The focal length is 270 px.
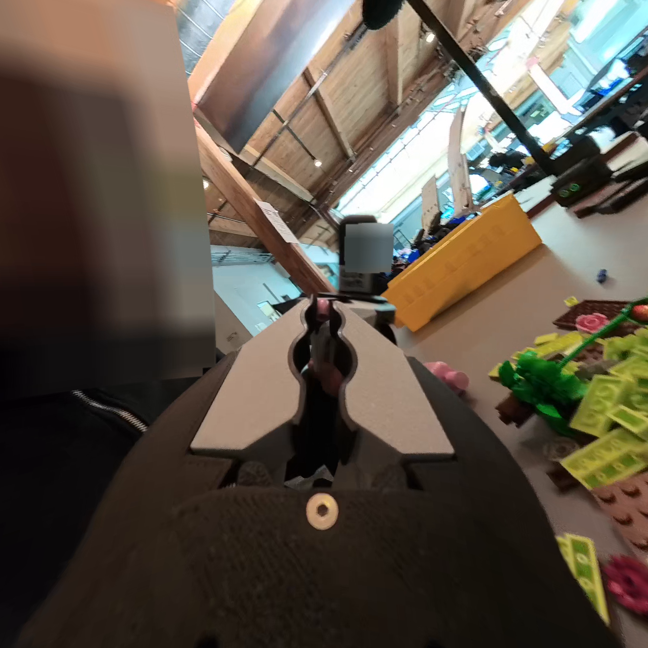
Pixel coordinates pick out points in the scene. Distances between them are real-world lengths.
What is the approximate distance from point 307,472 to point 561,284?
1.315 ft

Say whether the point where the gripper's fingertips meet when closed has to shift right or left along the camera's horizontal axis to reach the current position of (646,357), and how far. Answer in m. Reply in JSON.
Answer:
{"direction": "right", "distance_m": 0.162}

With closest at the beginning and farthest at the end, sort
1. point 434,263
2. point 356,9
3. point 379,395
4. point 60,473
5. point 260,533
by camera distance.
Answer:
point 260,533, point 379,395, point 60,473, point 434,263, point 356,9

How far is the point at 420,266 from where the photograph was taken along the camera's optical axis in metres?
0.517

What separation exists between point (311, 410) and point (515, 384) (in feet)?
0.788

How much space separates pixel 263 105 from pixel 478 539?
2.917m

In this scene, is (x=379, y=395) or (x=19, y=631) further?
(x=19, y=631)

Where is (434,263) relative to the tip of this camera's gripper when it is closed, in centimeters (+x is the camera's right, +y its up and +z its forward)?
(20.6, 9.9, 35.5)

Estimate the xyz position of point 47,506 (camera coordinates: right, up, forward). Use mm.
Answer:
(-187, -123, 183)

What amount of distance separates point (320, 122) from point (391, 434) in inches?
218.38

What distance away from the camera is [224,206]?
4.315 metres

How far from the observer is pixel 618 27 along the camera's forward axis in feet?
13.165

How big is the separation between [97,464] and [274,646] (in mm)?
258

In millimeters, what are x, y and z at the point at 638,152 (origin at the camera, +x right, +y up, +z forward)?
(604, 329, 522)

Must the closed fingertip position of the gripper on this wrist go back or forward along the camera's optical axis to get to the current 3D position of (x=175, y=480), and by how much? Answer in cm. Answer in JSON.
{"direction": "back", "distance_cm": 9.5}

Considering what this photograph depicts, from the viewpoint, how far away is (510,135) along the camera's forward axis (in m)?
4.976

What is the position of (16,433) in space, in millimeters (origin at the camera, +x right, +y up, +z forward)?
(-230, -82, 203)

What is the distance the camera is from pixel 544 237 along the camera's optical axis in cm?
48.1

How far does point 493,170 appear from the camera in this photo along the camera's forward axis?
399.0cm

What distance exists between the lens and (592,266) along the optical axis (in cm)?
28.5

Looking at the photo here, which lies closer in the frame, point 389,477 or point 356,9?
point 389,477

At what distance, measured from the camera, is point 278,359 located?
9.1 centimetres

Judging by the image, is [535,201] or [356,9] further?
[356,9]

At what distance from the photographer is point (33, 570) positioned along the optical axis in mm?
162

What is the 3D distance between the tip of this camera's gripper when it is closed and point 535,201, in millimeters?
870

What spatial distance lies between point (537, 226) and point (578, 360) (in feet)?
1.795

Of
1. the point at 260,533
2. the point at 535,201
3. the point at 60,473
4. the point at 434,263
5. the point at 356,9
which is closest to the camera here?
the point at 260,533
